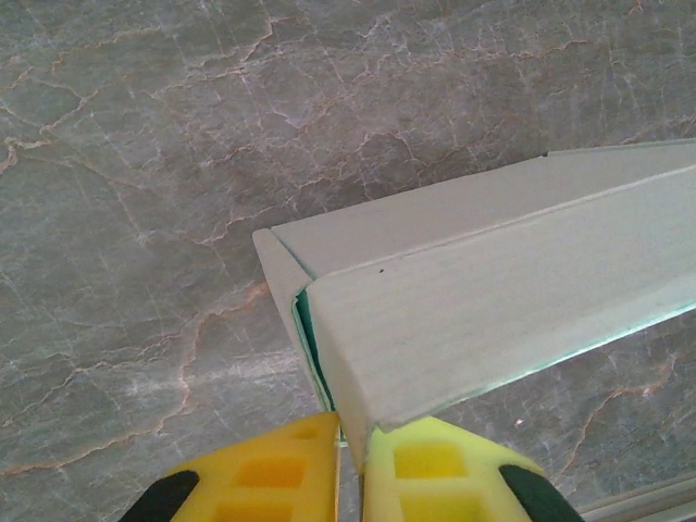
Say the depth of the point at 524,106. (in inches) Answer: 8.2 inches.
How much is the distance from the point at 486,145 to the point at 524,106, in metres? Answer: Roughly 0.028 metres in a straight line.
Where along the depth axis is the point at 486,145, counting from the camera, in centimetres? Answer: 20.7 centimetres from the camera.
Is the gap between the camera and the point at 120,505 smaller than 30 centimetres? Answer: Yes
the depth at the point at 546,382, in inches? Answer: The point at 546,382 sits about 9.8 inches away.
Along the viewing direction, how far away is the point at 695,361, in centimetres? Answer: It's 28.2 centimetres away.
